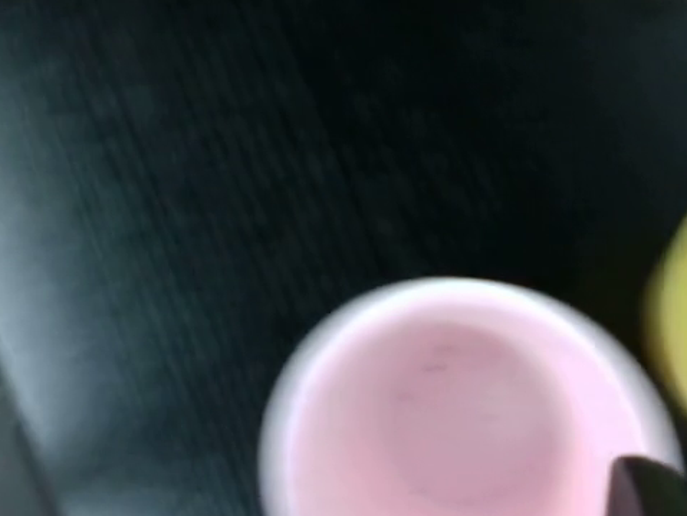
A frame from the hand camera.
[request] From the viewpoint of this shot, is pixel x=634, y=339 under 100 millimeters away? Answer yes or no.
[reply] No
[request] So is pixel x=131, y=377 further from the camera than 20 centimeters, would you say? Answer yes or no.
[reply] Yes
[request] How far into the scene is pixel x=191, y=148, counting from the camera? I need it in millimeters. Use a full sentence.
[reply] From the viewpoint of this photo, pixel x=191, y=148 is 268 millimeters away.
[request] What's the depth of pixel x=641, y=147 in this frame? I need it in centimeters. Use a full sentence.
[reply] From the lens, pixel x=641, y=147 is about 25.0 centimeters away.
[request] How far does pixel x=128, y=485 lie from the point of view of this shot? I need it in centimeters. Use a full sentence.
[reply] The camera is separated from pixel x=128, y=485 by 26.6 centimeters.
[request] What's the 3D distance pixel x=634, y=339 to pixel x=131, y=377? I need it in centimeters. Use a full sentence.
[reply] The estimated distance from pixel x=131, y=377 to pixel x=634, y=339 is 15.0 centimeters.
